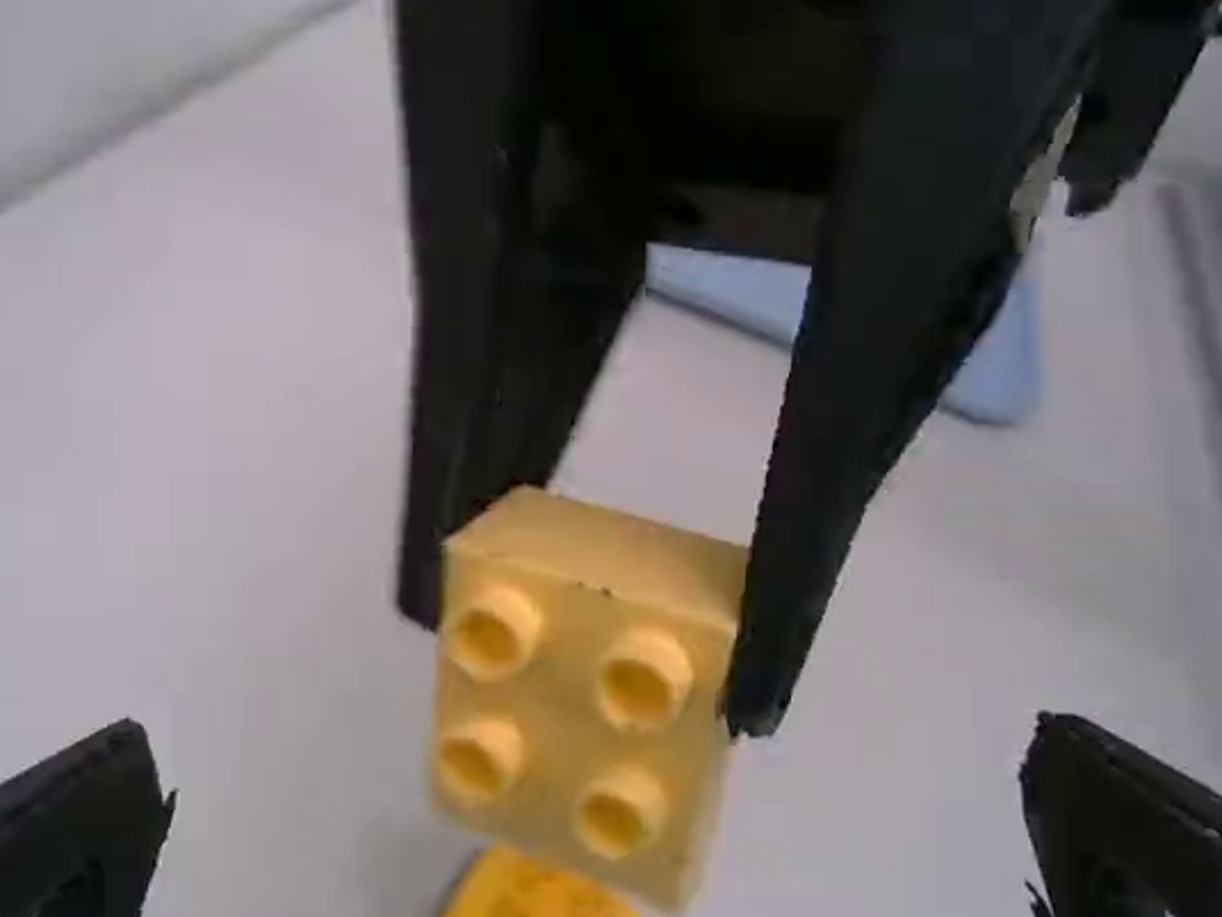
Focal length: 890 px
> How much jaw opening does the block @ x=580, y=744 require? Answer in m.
roughly 0.030 meters
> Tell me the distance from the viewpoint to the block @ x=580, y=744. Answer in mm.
roughly 93 millimeters
